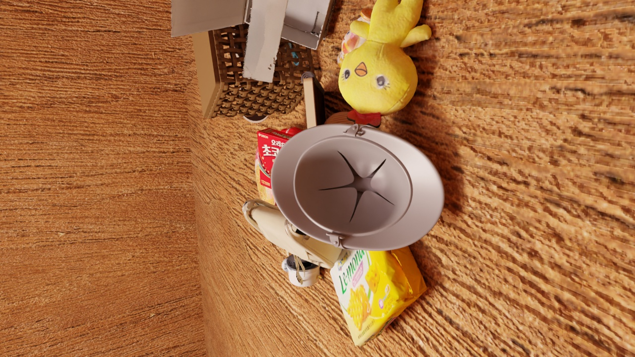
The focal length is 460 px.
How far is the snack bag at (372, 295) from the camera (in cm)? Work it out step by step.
Opposite edges: (345, 251), (376, 336)
Actual span across the line of sight: about 15.7 cm
Span in the image = sqrt((376 - 345)^2 + (336 - 251)^2) = 90 px
Depth = focal length * actual span / span in the image = 460 * 15.7 / 90 = 80.2 cm
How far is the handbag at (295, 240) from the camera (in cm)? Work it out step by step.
Opposite edges: (242, 207), (332, 266)
Actual span across the line of sight: about 20.4 cm
Span in the image = sqrt((332 - 242)^2 + (266 - 207)^2) = 108 px
Depth = focal length * actual span / span in the image = 460 * 20.4 / 108 = 86.9 cm
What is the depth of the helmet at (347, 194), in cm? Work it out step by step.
Opposite edges: (271, 187), (443, 187)
Actual span across the line of sight: about 26.8 cm
Span in the image = 443 - 271 = 172 px
Depth = focal length * actual span / span in the image = 460 * 26.8 / 172 = 71.7 cm
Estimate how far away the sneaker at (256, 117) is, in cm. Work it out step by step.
Opposite edges: (252, 25), (247, 120)
Actual span across the line of sight: about 26.5 cm
Span in the image = sqrt((252 - 247)^2 + (120 - 25)^2) = 95 px
Depth = focal length * actual span / span in the image = 460 * 26.5 / 95 = 128.3 cm
